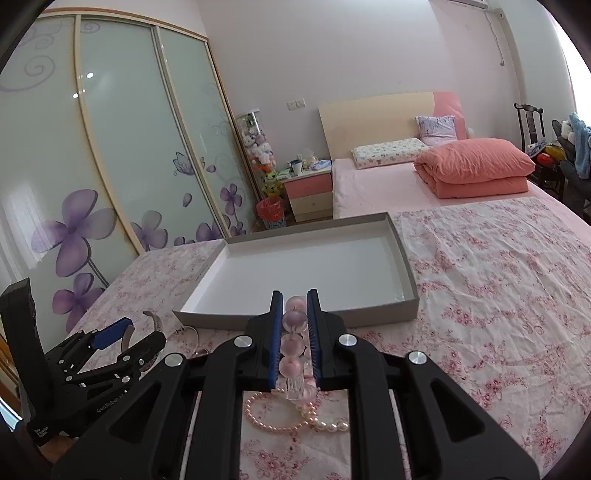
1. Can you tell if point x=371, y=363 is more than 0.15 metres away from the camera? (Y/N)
N
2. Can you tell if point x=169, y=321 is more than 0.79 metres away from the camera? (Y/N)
N
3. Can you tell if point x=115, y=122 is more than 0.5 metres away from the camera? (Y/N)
Y
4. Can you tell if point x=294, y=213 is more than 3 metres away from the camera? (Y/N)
N
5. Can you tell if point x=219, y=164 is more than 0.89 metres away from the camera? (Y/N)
Y
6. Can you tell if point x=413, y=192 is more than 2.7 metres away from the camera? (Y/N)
N
